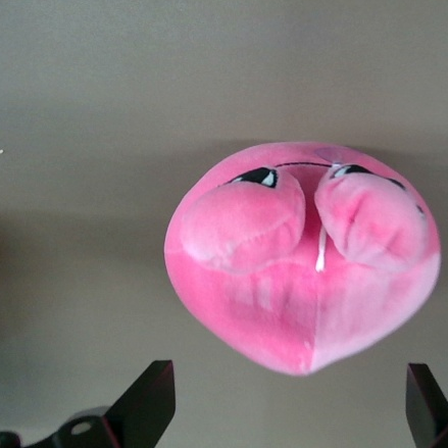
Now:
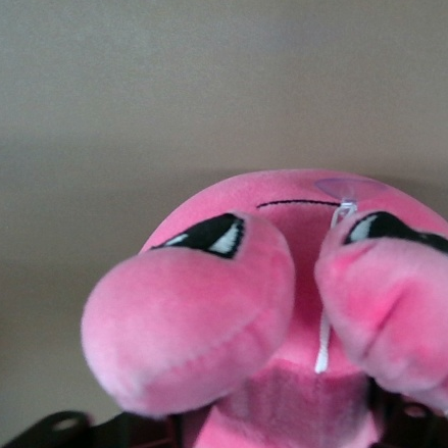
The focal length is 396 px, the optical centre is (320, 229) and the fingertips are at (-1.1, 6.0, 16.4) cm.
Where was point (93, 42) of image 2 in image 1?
[134, 37]
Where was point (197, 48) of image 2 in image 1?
[218, 43]
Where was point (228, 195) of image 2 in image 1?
[252, 159]
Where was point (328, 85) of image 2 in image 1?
[321, 74]
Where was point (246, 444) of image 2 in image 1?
[267, 326]
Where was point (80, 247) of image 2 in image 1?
[122, 201]
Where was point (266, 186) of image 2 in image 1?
[280, 153]
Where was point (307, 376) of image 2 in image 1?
[310, 274]
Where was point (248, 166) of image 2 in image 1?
[257, 138]
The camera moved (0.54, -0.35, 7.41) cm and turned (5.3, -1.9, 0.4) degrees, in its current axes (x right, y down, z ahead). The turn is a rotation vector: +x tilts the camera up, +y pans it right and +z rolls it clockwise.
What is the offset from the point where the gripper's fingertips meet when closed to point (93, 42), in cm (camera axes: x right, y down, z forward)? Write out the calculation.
In image 1: (134, 37)
Lens distortion: small
Without the rotation = (134, 37) rotated by (-5.3, 1.9, -0.4) degrees = (155, 84)
Parallax in x = 155 - 93 = 62 px
Pixels from centre = 155 - 320 = -165 px
Depth = (focal length · move right - pixels from centre · move ahead) / parallax = (396 · 0.54 - (-165) · 7.41) / 62 = (213.84 - (-1222.65)) / 62 = 1436.49 / 62 = 23.2 cm
Right of the camera ≈ -13.5 cm
Down from the camera ≈ -11.0 cm
Offset = (right, down, depth) - fingertips = (-13.5, -11.0, 23.2) - (-1.1, 6.0, 16.4) = (-12.4, -17.0, 6.8) cm
Would closing now pinch that exact spot? no
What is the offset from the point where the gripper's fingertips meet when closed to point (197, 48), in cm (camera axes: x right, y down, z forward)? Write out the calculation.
In image 1: (218, 43)
Lens distortion: small
Without the rotation = (218, 43) rotated by (-5.3, 1.9, -0.4) degrees = (234, 88)
Parallax in y = 88 - 48 = 40 px
Pixels from centre = 88 - 229 = -141 px
Depth = (focal length · move down - pixels from centre · move ahead) / parallax = (396 · (-0.35) - (-141) · 7.41) / 40 = (-138.6 - (-1044.81)) / 40 = 906.21 / 40 = 22.7 cm
Right of the camera ≈ -7.2 cm
Down from the camera ≈ -10.5 cm
Offset = (right, down, depth) - fingertips = (-7.2, -10.5, 22.7) - (-1.1, 6.0, 16.4) = (-6.1, -16.5, 6.3) cm
Would closing now pinch that exact spot? no
